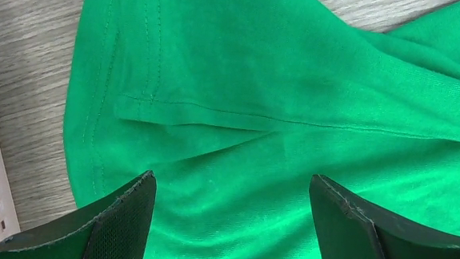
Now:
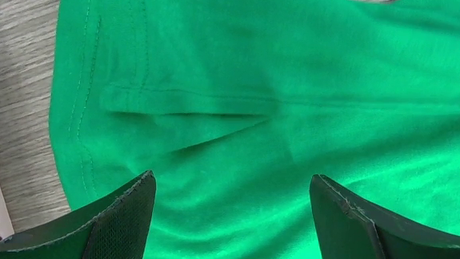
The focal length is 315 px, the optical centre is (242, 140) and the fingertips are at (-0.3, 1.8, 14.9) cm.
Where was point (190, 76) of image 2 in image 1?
[199, 91]
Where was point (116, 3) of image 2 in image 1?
[134, 17]
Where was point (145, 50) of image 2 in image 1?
[157, 62]
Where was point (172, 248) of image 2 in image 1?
[176, 252]
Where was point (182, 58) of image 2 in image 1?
[192, 73]
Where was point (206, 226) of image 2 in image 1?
[210, 232]
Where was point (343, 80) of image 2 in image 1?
[341, 104]
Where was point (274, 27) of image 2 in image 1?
[280, 50]
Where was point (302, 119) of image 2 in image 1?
[305, 134]
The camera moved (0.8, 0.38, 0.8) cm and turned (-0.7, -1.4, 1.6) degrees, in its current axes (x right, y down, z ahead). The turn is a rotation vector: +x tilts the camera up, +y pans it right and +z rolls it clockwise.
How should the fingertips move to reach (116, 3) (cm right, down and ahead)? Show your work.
Match in image 1: (134, 17)
Lens distortion: small
With the camera's turn undone = (134, 17) rotated by (0.7, 1.4, -1.6) degrees = (139, 17)
Parallax in x = 139 - 116 = 23 px
Pixels from centre = 139 - 242 = -103 px
Depth = (focal length * move right - pixels from centre * move ahead) / parallax = (315 * 0.8 - (-103) * 0.8) / 23 = (252 - (-82.4)) / 23 = 334.4 / 23 = 14.5 cm
Right of the camera = (x - centre x) * depth / focal length = (116 - 242) * 14.5 / 315 = -5.8 cm
Down from the camera = (y - centre y) * depth / focal length = (3 - 140) * 14.5 / 315 = -6.3 cm
From the fingertips = (right, down, depth) - fingertips = (-5.8, -6.3, 14.5) - (-0.3, 1.8, 14.9) = (-5.5, -8.1, -0.4) cm
Between the fingers? no
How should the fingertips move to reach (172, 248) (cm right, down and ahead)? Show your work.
Match in image 1: (176, 252)
Lens distortion: small
With the camera's turn undone = (176, 252) rotated by (0.7, 1.4, -1.6) degrees = (187, 249)
Parallax in x = 187 - 172 = 15 px
Pixels from centre = 187 - 242 = -55 px
Depth = (focal length * move right - pixels from centre * move ahead) / parallax = (315 * 0.8 - (-55) * 0.8) / 15 = (252 - (-44)) / 15 = 296 / 15 = 19.7 cm
Right of the camera = (x - centre x) * depth / focal length = (172 - 242) * 19.7 / 315 = -4.4 cm
Down from the camera = (y - centre y) * depth / focal length = (248 - 140) * 19.7 / 315 = 6.8 cm
From the fingertips = (right, down, depth) - fingertips = (-4.4, 6.8, 19.7) - (-0.3, 1.8, 14.9) = (-4.1, 5.0, 4.8) cm
Between the fingers? no
